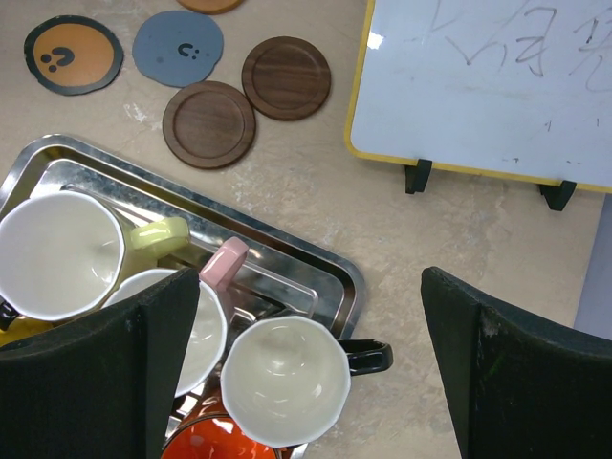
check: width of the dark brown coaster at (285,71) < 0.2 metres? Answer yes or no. yes
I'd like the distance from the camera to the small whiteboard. about 0.327 metres
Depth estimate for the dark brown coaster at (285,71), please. about 0.381 metres
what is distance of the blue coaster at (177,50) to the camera about 0.376 metres
